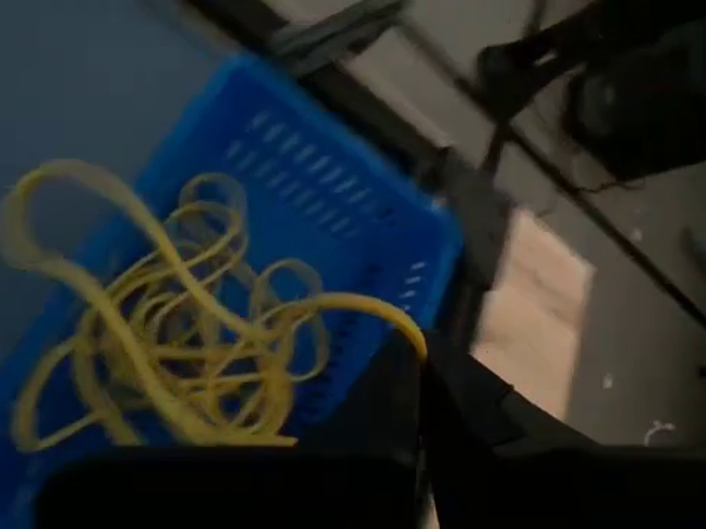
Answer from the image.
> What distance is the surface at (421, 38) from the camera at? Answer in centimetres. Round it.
approx. 148 cm
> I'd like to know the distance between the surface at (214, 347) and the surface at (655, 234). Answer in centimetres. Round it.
approx. 243 cm
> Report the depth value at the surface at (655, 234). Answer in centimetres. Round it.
approx. 214 cm
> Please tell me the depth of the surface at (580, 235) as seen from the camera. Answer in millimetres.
approx. 1821 mm
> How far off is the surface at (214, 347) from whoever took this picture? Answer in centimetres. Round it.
approx. 19 cm
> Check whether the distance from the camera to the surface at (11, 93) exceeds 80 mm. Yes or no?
yes
